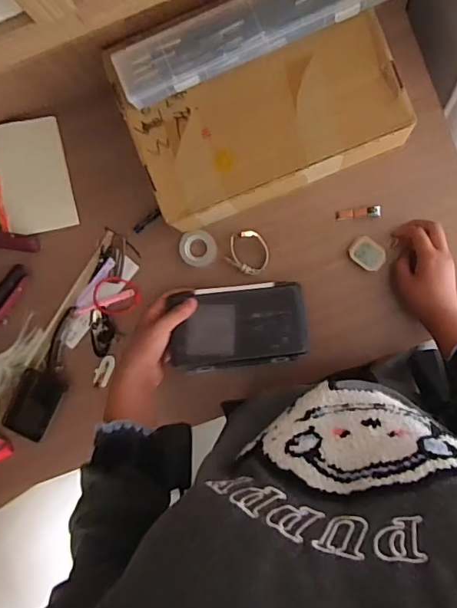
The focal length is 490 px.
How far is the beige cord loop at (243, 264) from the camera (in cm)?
65.7
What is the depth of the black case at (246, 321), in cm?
61.8
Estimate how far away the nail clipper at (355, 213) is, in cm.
64.9
